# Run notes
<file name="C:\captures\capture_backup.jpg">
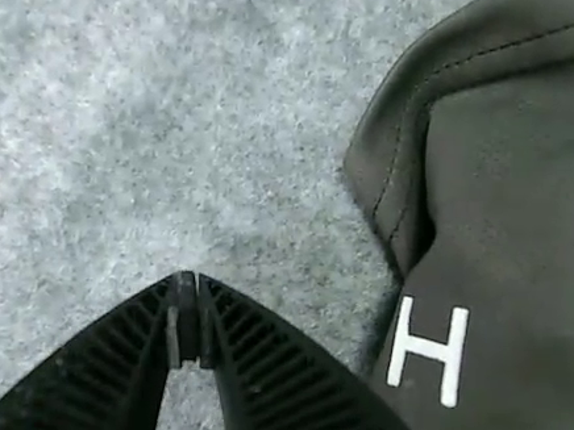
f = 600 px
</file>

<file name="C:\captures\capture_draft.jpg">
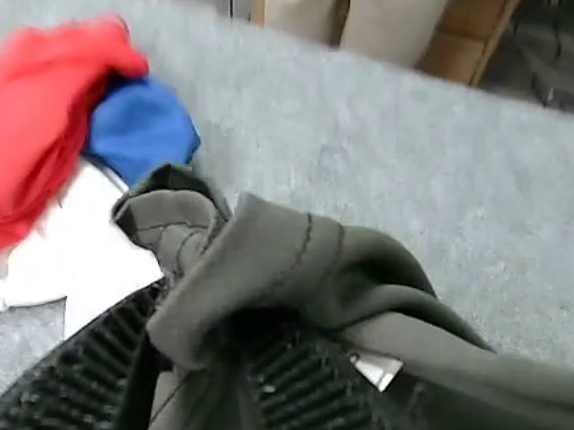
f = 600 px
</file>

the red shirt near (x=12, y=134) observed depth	42.0 cm
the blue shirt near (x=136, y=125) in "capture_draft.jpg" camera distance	43.5 cm
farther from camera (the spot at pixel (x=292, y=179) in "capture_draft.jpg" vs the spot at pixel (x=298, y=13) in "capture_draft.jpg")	The spot at pixel (x=298, y=13) in "capture_draft.jpg"
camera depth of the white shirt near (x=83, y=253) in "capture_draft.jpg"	43.1 cm
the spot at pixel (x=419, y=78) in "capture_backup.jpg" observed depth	13.3 cm
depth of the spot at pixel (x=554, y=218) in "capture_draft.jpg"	45.7 cm
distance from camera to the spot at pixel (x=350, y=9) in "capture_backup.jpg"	13.4 cm
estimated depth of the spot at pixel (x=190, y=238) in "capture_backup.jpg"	13.8 cm
